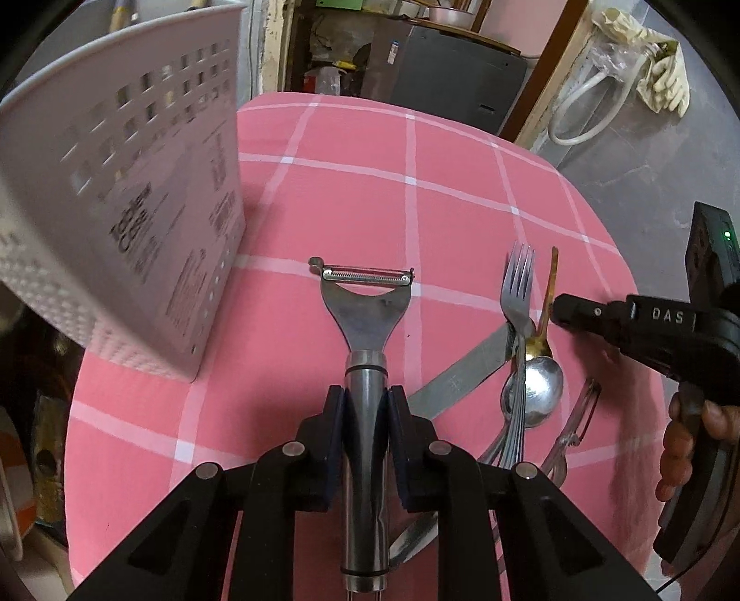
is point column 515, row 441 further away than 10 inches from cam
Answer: No
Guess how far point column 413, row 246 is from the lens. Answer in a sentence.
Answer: Relative to the camera, point column 413, row 246 sits at a depth of 18.0 centimetres.
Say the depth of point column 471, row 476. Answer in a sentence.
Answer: In this image, the depth of point column 471, row 476 is roughly 6.2 centimetres.
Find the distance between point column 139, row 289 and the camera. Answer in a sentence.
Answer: The camera sees point column 139, row 289 at a depth of 6.8 centimetres.
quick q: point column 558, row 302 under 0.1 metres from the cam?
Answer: No
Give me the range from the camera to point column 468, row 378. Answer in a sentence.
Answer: Point column 468, row 378 is at a depth of 14.0 centimetres.
